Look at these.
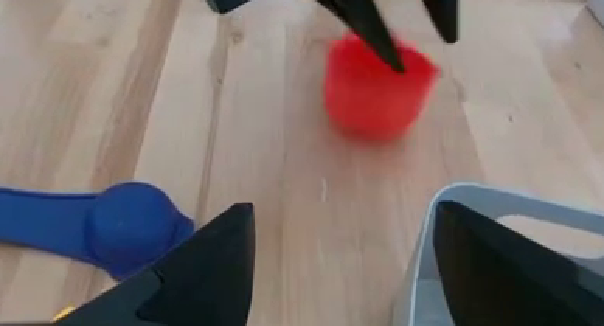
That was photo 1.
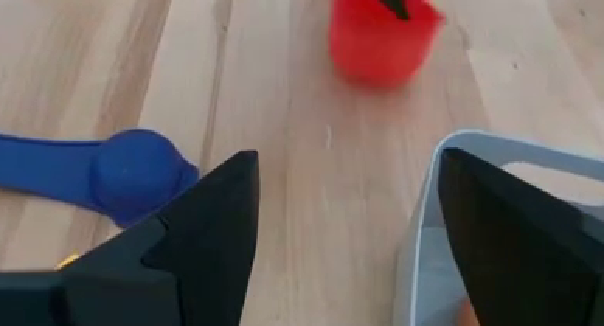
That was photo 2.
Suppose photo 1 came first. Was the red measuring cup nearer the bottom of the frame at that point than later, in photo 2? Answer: yes
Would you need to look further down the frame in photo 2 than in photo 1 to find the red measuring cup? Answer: no
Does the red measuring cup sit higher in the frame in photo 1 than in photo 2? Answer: no
